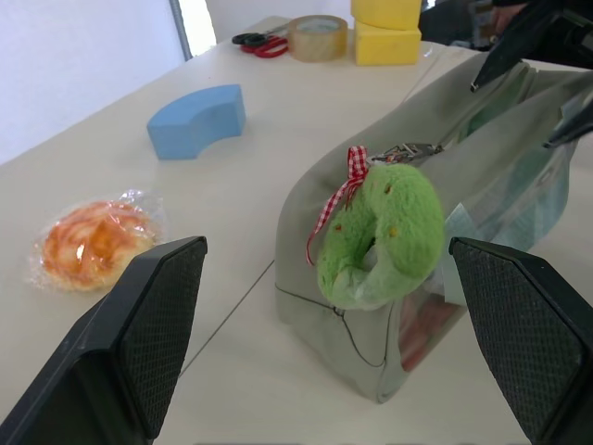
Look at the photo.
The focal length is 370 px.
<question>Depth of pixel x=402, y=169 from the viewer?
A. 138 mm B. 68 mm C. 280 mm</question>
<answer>A. 138 mm</answer>
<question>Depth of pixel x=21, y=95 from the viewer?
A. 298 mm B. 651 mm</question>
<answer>B. 651 mm</answer>
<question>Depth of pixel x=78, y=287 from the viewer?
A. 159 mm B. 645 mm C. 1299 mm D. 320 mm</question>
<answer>D. 320 mm</answer>
